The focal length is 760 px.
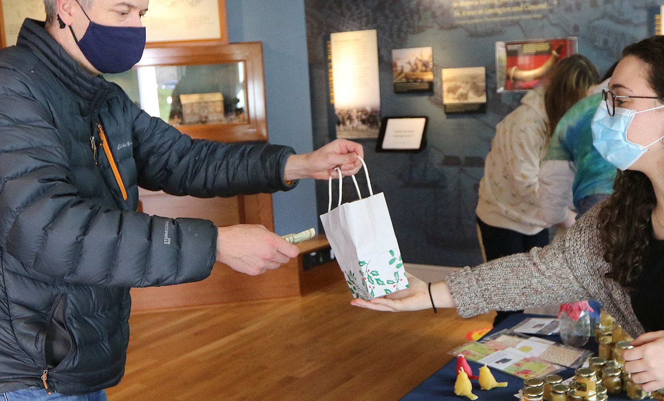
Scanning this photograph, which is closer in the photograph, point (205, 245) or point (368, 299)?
point (205, 245)

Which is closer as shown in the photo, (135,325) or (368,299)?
(368,299)

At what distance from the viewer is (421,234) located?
21.1ft

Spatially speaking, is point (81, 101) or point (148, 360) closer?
point (81, 101)

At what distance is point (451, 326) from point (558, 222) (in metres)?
1.89

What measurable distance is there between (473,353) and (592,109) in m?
1.16

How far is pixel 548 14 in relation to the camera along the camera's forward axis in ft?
18.1

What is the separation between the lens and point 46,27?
1.81 metres

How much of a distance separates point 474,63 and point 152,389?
3.40m

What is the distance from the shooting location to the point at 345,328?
535 cm

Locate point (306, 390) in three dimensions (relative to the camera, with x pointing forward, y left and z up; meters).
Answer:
(4.22, 0.14, -1.07)

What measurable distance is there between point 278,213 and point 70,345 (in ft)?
17.8

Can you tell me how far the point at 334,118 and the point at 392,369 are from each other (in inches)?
115

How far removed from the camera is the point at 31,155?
1549 mm

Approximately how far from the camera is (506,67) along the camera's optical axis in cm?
574

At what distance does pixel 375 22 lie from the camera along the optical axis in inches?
252

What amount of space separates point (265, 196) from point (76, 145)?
472 centimetres

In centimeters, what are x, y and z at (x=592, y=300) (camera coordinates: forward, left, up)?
(265, -93, -36)

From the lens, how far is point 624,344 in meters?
2.33

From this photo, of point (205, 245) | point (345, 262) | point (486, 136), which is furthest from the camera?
point (486, 136)

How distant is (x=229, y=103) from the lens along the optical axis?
21.9 ft

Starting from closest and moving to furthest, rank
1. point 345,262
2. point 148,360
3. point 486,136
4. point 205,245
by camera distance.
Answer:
point 205,245 → point 345,262 → point 148,360 → point 486,136

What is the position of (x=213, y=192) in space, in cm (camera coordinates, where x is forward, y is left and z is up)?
(230, 36, 2)
